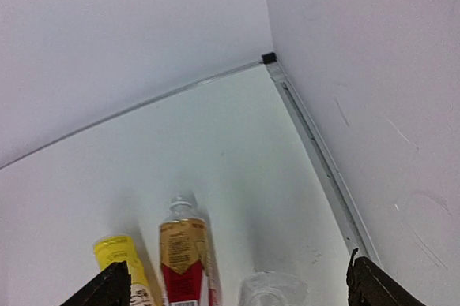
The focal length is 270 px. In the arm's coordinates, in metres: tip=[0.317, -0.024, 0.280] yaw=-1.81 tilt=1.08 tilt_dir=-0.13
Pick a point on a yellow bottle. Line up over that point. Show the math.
Yellow bottle: pixel (117, 248)
Where the gripper would land: (283, 297)
Error right in the image ≈ -0.227 m
Error up in the image ≈ 0.063 m
Image right, in the arm's axes = (cos(yaw), sin(yaw)) = (cos(-1.81), sin(-1.81)) = (-0.237, -0.972)
Image up, in the arm's axes = (-sin(yaw), cos(yaw)) = (0.972, -0.237)
Move = error right × image right + error up × image up = -0.227 × (-0.237, -0.972) + 0.063 × (0.972, -0.237) = (0.115, 0.206) m
New position = tip + move = (0.317, -0.024) + (0.115, 0.206) = (0.432, 0.182) m
Distance to move = √(0.115² + 0.206²) = 0.236 m
Already lined up (within 0.02 m)? 0.236 ≥ 0.02, so no
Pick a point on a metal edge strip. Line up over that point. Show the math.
Metal edge strip: pixel (356, 237)
Where the gripper would land: (283, 297)
Error right in the image ≈ 0.115 m
Error up in the image ≈ 0.074 m
Image right, in the arm's axes = (cos(yaw), sin(yaw)) = (cos(-1.81), sin(-1.81)) = (-0.237, -0.972)
Image up, in the arm's axes = (-sin(yaw), cos(yaw)) = (0.972, -0.237)
Move = error right × image right + error up × image up = 0.115 × (-0.237, -0.972) + 0.074 × (0.972, -0.237) = (0.045, -0.129) m
New position = tip + move = (0.317, -0.024) + (0.045, -0.129) = (0.362, -0.153) m
Distance to move = √(0.045² + (-0.129)²) = 0.137 m
Already lined up (within 0.02 m)? 0.137 ≥ 0.02, so no
